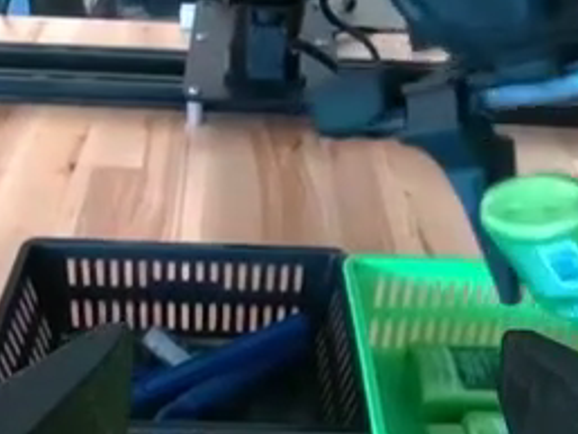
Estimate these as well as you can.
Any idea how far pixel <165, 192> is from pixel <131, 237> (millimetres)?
54
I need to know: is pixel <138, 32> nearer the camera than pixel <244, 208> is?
No
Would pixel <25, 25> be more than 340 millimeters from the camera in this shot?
Yes
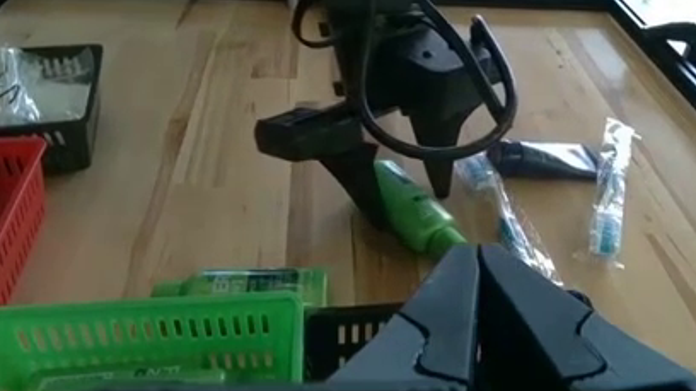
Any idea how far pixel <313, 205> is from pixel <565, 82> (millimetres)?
314
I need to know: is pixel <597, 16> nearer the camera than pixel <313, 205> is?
No
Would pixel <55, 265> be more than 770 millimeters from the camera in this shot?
No
